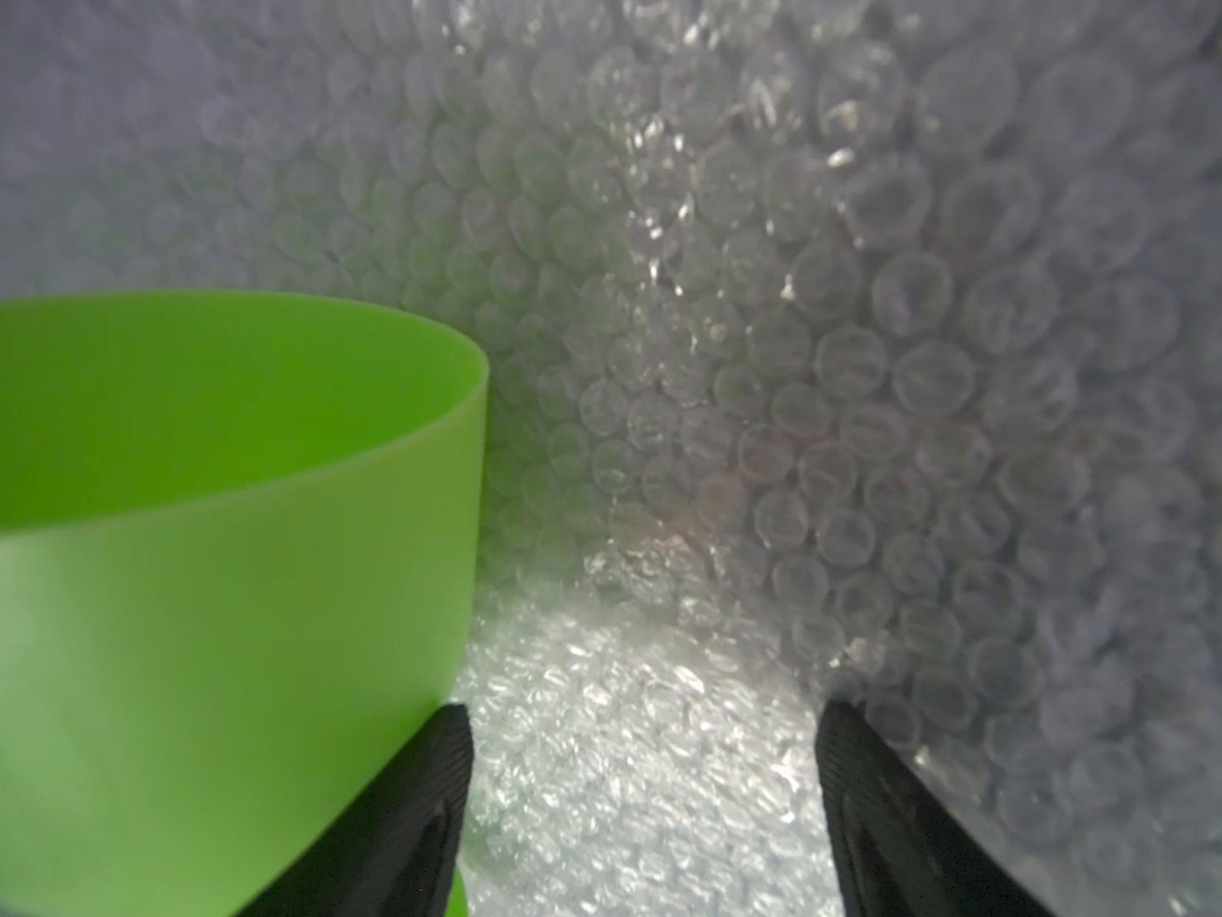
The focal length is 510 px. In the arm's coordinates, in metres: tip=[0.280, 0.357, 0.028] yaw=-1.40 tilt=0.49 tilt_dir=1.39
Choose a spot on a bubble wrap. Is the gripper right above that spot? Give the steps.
Bubble wrap: pixel (909, 288)
Where the gripper would land: (679, 678)
Offset right in the image: about 0.033 m
Offset up in the image: about 0.075 m
Image right, in the arm's axes = (cos(yaw), sin(yaw)) = (cos(-1.40), sin(-1.40)) = (0.170, -0.985)
Image up, in the arm's axes = (-sin(yaw), cos(yaw)) = (0.985, 0.170)
Move = offset right * image right + offset up * image up = 0.033 * (0.170, -0.985) + 0.075 * (0.985, 0.170) = (0.079, -0.020) m
New position = tip + move = (0.280, 0.357) + (0.079, -0.020) = (0.359, 0.337) m
Distance to move = sqrt(0.079^2 + (-0.020)^2) = 0.081 m
Lined up (within 0.02 m)? 0.081 >= 0.02, so no
